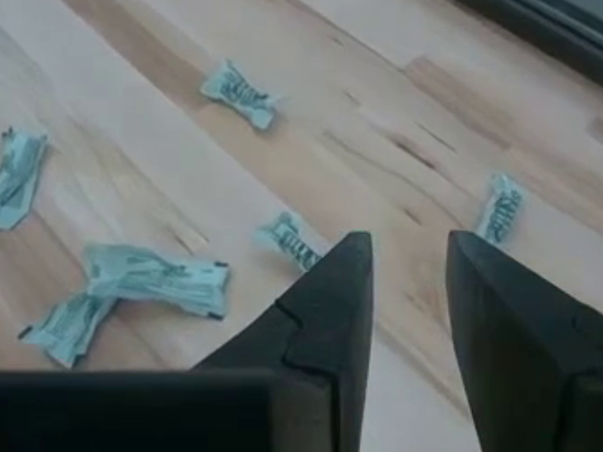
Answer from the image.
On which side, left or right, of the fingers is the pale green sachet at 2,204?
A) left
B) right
A)

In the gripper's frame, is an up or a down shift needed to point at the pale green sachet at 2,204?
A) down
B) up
A)

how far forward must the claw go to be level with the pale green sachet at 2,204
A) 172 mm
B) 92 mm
A)

